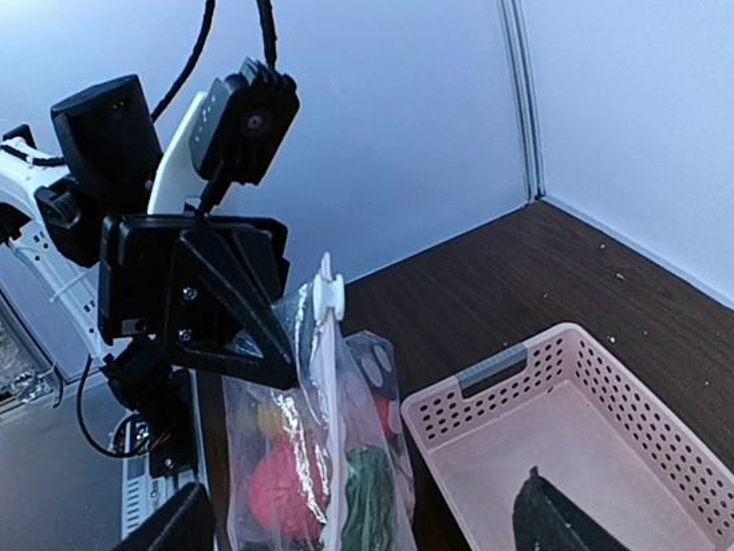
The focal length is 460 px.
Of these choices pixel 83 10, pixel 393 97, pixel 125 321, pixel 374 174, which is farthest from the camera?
pixel 374 174

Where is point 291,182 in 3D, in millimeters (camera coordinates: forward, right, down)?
(713, -121, -148)

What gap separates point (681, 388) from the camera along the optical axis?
1.397 ft

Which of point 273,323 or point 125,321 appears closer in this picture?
point 273,323

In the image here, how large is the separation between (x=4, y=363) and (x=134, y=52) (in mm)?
703

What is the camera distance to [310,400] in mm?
154

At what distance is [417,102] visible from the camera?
2.395 feet

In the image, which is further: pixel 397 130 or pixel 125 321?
pixel 397 130

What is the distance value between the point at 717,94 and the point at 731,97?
0.022 meters

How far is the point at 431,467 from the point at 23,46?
0.741m

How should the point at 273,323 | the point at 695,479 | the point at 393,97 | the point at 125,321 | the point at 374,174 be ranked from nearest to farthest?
1. the point at 273,323
2. the point at 125,321
3. the point at 695,479
4. the point at 393,97
5. the point at 374,174

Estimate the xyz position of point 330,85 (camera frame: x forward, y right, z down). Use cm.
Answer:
(66.4, -5.7, -29.6)

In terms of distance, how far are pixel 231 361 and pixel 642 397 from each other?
1.207 ft

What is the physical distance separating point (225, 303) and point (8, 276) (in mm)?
691

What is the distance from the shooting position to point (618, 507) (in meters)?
0.347

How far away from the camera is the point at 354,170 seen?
2.440 feet

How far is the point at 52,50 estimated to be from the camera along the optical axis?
1.585 ft

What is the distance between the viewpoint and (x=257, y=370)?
17.1 cm

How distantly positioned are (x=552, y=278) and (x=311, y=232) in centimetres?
39.9

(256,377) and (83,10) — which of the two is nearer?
(256,377)

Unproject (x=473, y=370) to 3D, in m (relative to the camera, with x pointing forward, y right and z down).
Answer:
(0.439, 0.106, 0.095)

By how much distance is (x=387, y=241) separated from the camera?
32.54 inches

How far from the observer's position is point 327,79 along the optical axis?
2.160 feet
